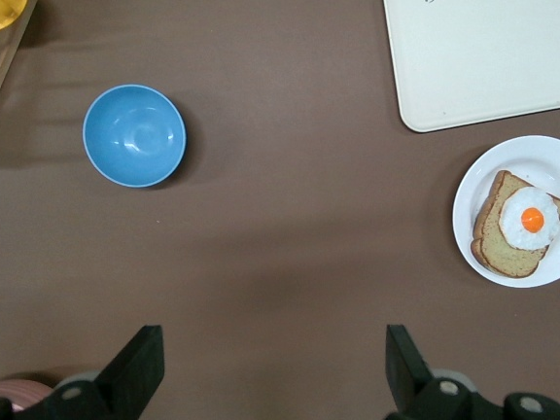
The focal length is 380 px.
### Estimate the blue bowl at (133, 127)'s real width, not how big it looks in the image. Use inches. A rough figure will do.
Looks like 5in.

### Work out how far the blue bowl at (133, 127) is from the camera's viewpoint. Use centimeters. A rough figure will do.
Depth: 53cm.

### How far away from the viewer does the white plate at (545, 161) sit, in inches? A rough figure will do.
21in.

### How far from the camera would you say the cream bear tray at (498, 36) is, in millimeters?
Its depth is about 536mm.

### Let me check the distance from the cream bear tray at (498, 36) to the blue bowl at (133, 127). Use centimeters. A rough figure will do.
Somewhere around 54cm.

